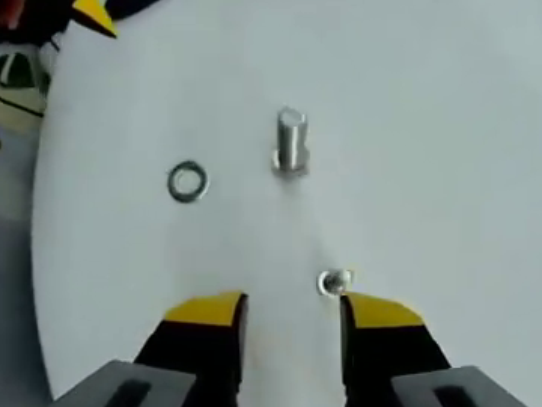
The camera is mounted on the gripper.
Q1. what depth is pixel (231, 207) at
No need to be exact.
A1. 0.24 m

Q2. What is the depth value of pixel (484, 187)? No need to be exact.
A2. 0.24 m

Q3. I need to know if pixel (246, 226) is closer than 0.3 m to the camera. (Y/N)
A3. Y

